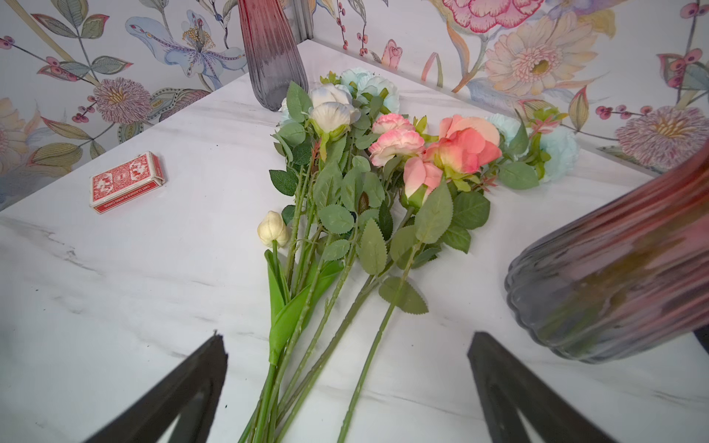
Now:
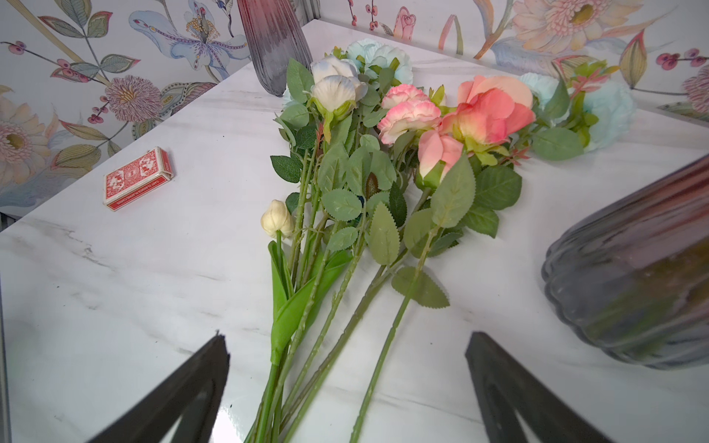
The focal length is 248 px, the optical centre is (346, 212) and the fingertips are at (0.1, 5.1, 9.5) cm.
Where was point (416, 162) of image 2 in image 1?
[401, 183]
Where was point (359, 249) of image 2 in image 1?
[351, 259]
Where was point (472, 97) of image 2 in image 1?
[451, 133]
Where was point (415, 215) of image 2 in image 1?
[401, 231]
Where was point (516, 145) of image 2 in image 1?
[486, 174]
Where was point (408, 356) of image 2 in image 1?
[392, 357]
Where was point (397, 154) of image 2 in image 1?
[386, 175]
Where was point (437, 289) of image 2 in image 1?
[418, 297]
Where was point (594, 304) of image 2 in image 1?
[544, 310]
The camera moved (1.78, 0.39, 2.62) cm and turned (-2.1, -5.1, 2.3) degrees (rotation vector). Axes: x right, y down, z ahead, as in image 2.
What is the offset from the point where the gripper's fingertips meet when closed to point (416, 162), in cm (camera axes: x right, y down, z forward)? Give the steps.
Same point in image 1: (401, 183)
Lens distortion: small
Corrected for the turn = (401, 183) rotated by (2.1, 5.1, -2.3) degrees = (424, 170)
Shift in x = 424 − 416 = 8 px, too small to triangulate
Depth by eye ≈ 30.0 cm
Right of the camera ≈ 8.5 cm
Down from the camera ≈ -5.6 cm
From the fingertips = (right, down, depth) − fingertips = (8.5, -5.6, 30.0) − (0.1, 5.1, 9.5) = (8.4, -10.7, 20.5) cm
Would closing now pinch that exact spot? no
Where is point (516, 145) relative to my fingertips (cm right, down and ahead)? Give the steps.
Same point in image 1: (486, 174)
Lens distortion: small, but non-square pixels can throw off triangulation
Depth by eye ≈ 25.2 cm
Right of the camera ≈ 17.4 cm
Down from the camera ≈ -6.3 cm
From the fingertips = (right, down, depth) − fingertips = (17.4, -6.3, 25.2) − (0.1, 5.1, 9.5) = (17.3, -11.4, 15.7) cm
Would closing now pinch that exact spot? no
